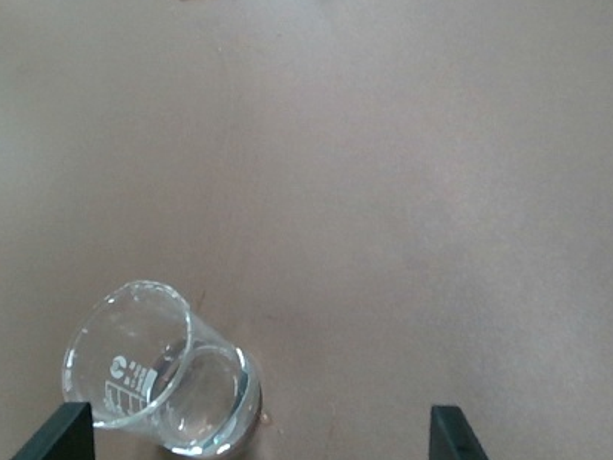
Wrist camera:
How far does the camera sit from the surface at (607, 91) in millimetres? Answer in JSON.
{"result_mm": 245}
From where this photo was taken, how far away is the surface at (407, 229) in millimetres? Answer in JSON.
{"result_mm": 243}
Estimate depth: the surface at (125, 89). I need it in millimetres. Answer in JSON.
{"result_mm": 367}
Depth reading at the surface at (57, 135) in millimetres? Answer in JSON.
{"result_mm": 366}
The surface at (202, 309) vs the surface at (325, 402), which is nearer the lens? Answer in JSON.
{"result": "surface at (325, 402)"}
depth from camera for the surface at (52, 152)
I need it in millimetres. Answer in JSON.
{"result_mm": 359}
